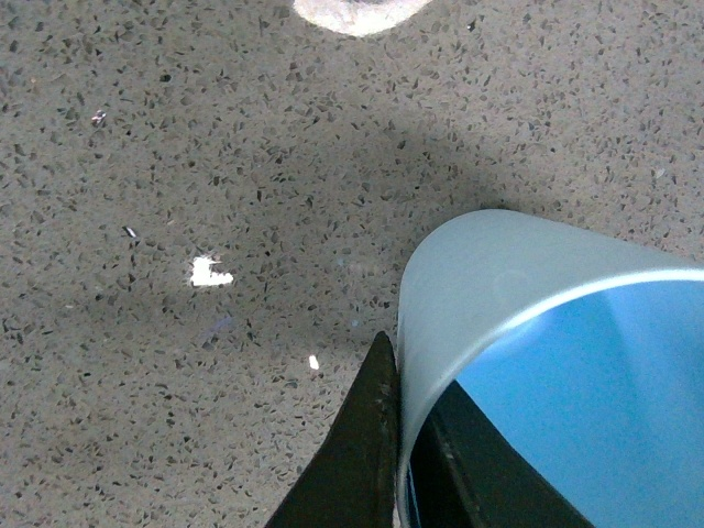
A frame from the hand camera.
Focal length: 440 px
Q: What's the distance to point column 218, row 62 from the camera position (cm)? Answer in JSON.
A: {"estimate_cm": 12.7}
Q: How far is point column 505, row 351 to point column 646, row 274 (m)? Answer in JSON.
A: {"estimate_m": 0.094}
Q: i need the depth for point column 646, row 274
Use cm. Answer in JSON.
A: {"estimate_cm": 6.3}
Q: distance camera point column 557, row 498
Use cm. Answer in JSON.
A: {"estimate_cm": 5.9}
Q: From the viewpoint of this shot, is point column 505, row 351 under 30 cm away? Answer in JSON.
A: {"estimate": true}
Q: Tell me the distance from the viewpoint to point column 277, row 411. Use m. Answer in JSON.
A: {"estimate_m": 0.152}
